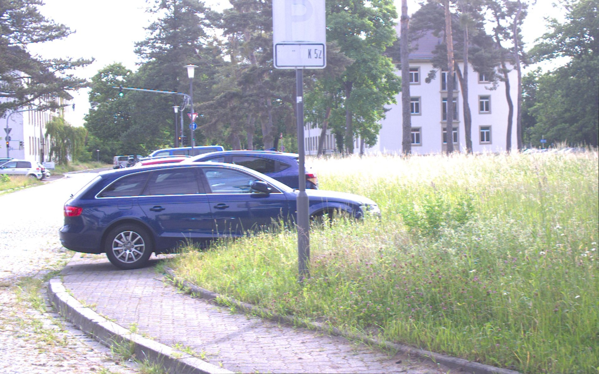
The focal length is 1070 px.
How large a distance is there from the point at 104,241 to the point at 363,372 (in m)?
8.03

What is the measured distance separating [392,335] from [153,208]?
740 centimetres

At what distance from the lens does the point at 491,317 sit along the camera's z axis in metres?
7.80

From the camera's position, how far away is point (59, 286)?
1259 centimetres

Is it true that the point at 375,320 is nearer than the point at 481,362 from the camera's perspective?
No

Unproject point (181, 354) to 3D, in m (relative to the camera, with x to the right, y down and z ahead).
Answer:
(-0.87, 1.27, 7.98)

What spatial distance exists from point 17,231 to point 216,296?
12356 millimetres

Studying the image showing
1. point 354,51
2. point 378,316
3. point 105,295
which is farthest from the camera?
point 354,51

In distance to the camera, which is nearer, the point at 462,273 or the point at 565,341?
the point at 565,341

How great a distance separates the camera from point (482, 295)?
26.3 ft

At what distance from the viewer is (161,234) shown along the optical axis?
14893mm

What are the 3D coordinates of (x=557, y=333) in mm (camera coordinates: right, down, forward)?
(1756, 1012, 7215)

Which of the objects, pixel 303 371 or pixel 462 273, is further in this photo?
pixel 462 273

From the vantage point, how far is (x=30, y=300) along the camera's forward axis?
39.5 ft

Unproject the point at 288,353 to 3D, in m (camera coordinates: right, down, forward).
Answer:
(-0.07, 1.29, 8.10)

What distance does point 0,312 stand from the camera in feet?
36.3

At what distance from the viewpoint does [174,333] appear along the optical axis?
29.8 feet

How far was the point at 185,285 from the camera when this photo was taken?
39.5 feet

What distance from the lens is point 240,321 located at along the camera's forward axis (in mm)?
9568

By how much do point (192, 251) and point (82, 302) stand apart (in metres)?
2.84

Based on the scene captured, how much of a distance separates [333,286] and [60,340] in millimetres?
2443

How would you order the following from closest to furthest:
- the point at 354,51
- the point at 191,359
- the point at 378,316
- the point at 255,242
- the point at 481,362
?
the point at 481,362 < the point at 191,359 < the point at 378,316 < the point at 255,242 < the point at 354,51

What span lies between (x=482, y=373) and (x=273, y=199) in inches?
319
